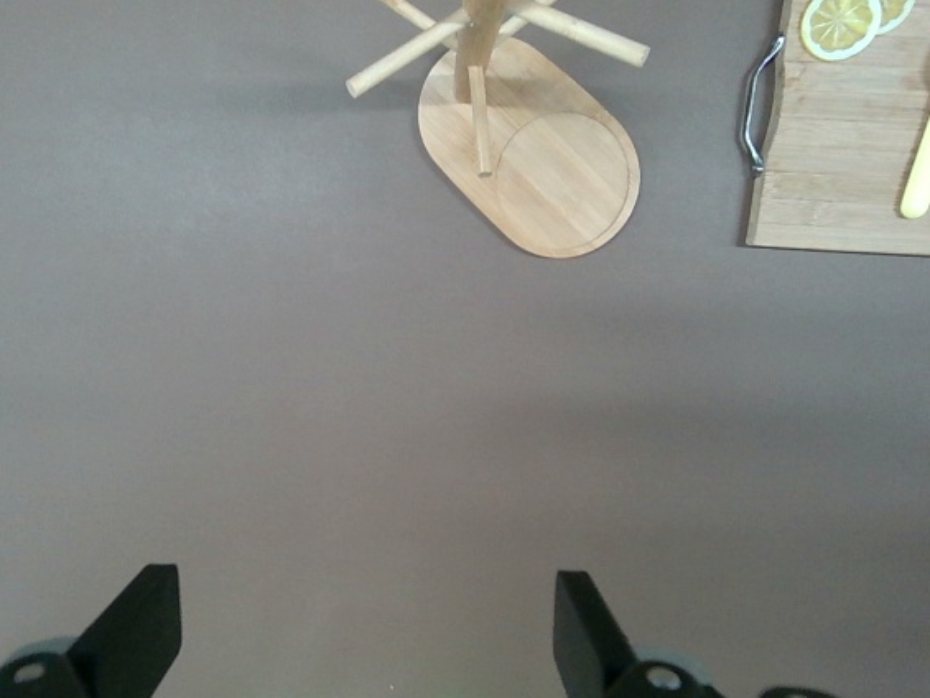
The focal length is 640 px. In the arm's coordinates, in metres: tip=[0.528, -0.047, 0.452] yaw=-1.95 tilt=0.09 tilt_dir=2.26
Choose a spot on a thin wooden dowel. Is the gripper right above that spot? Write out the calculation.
Thin wooden dowel: pixel (595, 37)
Where the gripper would land: (418, 349)
Offset right in the image ≈ 0.097 m
Offset up in the image ≈ 0.192 m
Image right, in the arm's axes = (cos(yaw), sin(yaw)) = (cos(-1.95), sin(-1.95)) = (-0.370, -0.929)
Image up, in the arm's axes = (-sin(yaw), cos(yaw)) = (0.929, -0.370)
Move = offset right × image right + offset up × image up = 0.097 × (-0.370, -0.929) + 0.192 × (0.929, -0.370) = (0.142, -0.161) m
Target = tip + move = (0.528, -0.047) + (0.142, -0.161) = (0.670, -0.208) m
Distance to move = √(0.142² + (-0.161)²) = 0.215 m
Lined up (within 0.02 m)? 0.215 ≥ 0.02, so no
